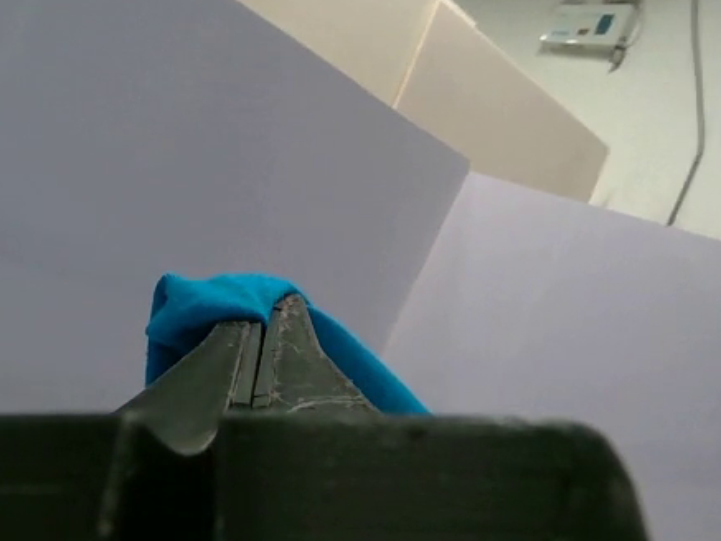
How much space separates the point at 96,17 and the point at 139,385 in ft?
1.75

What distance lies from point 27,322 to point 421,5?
90.6cm

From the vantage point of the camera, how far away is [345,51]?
1.16m

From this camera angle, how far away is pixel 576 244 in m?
1.07

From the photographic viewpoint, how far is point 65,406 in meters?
0.90

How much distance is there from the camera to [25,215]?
777 millimetres

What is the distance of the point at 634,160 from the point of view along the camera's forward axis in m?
2.21

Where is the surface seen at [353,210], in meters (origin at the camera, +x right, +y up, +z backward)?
(-0.013, 0.103, -1.101)

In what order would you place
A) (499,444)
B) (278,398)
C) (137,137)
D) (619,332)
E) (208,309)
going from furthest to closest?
(619,332) > (137,137) > (208,309) > (278,398) > (499,444)

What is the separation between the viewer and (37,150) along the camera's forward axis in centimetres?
75.9

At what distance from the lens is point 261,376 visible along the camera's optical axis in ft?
0.31

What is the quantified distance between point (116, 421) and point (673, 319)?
101.9cm

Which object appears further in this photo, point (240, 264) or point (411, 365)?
point (411, 365)

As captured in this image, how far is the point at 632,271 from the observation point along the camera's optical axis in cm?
100.4

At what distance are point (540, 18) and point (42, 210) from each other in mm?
2313

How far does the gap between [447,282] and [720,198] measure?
123.6cm

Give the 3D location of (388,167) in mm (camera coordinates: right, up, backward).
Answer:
(46, 177, -1110)

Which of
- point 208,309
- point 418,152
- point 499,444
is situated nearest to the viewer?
point 499,444

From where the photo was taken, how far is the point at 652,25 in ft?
7.52

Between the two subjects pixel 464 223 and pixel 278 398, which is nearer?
pixel 278 398

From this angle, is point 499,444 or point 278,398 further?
point 278,398

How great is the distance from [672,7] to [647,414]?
72.79 inches

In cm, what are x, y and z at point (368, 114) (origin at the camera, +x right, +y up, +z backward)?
(1.2, 25.3, -104.4)
